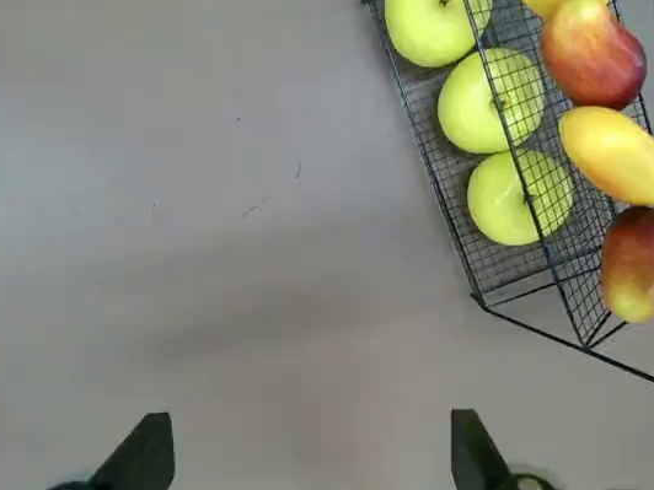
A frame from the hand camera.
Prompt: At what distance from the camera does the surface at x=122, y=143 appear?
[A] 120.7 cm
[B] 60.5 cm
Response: B

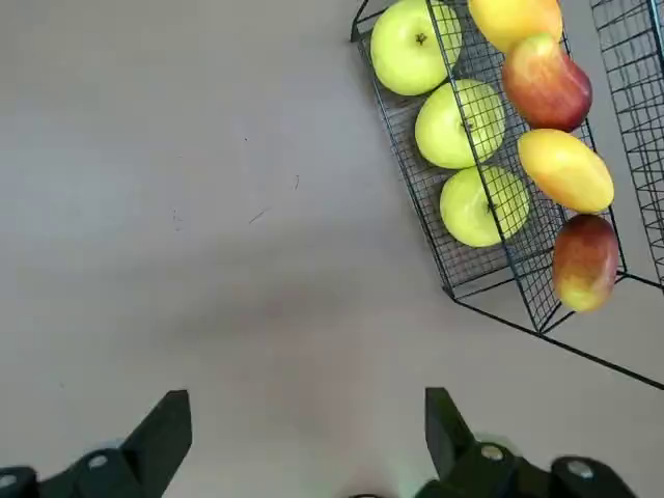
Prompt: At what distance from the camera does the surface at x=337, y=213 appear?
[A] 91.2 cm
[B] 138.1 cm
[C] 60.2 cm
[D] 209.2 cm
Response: C

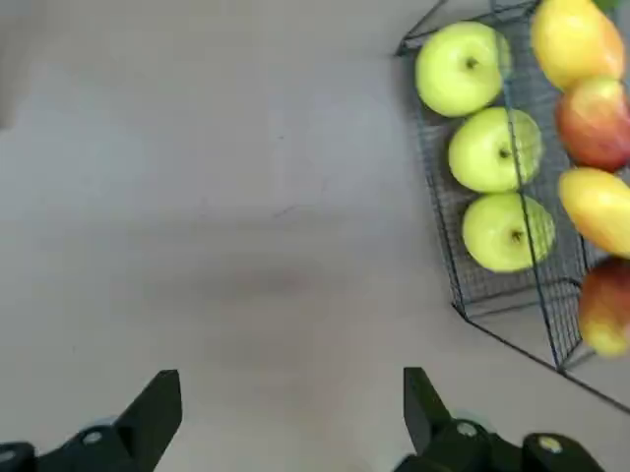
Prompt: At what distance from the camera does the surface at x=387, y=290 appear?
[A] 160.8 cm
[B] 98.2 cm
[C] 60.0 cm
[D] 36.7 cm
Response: C

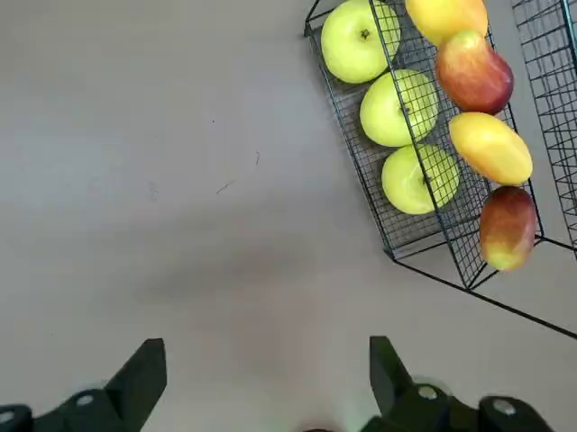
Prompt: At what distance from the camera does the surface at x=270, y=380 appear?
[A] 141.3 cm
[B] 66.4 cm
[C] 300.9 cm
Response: B

